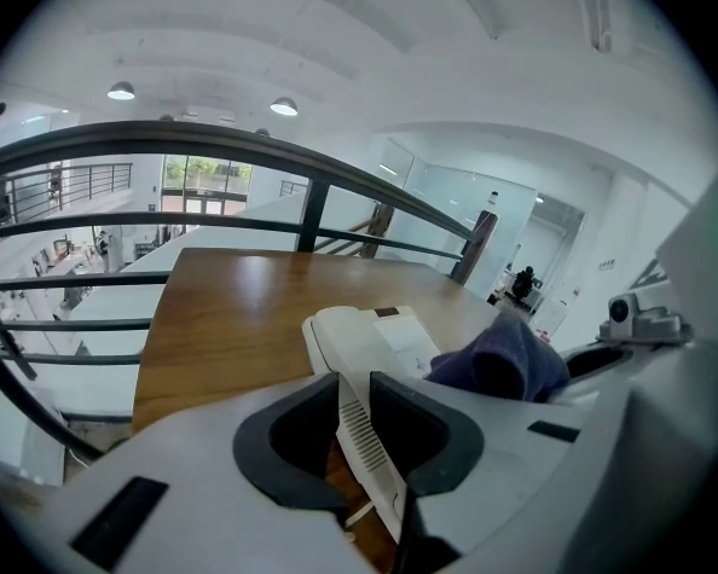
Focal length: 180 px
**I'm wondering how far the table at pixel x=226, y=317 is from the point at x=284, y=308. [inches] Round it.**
4

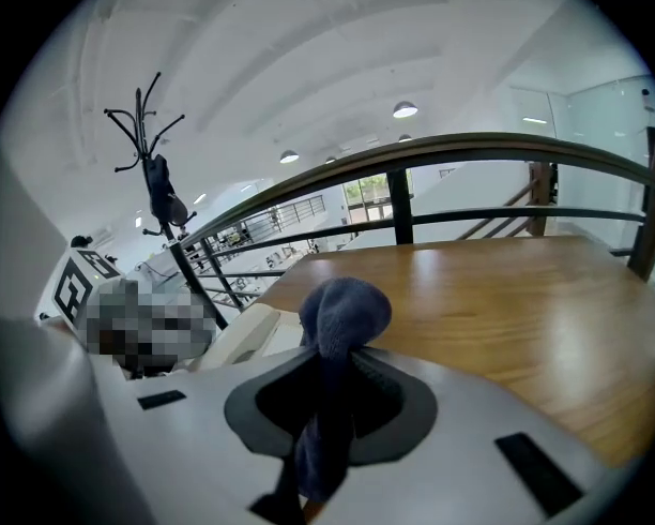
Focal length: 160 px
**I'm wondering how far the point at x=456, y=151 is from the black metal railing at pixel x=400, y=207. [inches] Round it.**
9

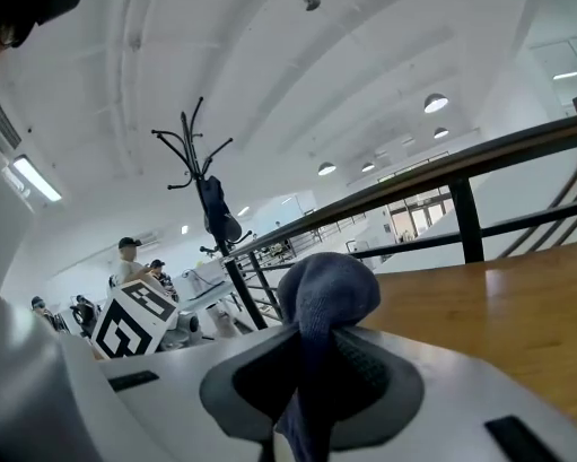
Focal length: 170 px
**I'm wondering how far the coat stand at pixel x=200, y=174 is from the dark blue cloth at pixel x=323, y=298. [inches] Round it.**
37

